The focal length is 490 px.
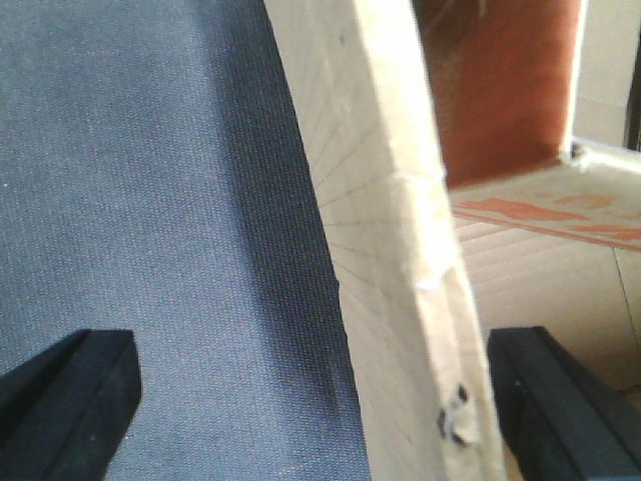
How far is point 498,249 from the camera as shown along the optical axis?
0.261 m

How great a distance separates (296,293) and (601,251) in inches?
6.47

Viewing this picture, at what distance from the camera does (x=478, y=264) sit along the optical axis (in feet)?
0.853

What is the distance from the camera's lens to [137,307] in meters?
0.248

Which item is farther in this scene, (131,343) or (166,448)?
(166,448)

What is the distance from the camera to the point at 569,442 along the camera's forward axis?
0.242ft

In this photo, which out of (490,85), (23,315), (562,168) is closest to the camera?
(562,168)

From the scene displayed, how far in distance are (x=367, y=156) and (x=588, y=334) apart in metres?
0.237

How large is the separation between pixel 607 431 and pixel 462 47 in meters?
0.124

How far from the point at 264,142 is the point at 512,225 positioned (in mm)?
133

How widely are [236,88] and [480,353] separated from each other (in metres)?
0.218

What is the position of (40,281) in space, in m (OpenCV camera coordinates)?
(-0.132, 0.031, 0.245)

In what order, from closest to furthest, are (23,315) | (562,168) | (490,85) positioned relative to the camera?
1. (562,168)
2. (490,85)
3. (23,315)

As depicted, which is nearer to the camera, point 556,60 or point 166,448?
point 556,60

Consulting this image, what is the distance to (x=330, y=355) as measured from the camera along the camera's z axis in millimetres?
257

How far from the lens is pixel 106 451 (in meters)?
0.093

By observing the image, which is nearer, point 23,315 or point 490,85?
point 490,85

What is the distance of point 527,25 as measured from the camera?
12.1 centimetres

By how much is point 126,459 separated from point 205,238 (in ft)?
0.369

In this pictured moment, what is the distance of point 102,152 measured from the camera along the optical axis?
25.2cm

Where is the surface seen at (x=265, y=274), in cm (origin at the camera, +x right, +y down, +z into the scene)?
(-2.2, 2.9, 25.8)

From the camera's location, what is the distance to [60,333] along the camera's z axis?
9.55 inches

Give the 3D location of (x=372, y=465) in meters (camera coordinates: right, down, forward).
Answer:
(0.026, 0.101, 0.203)
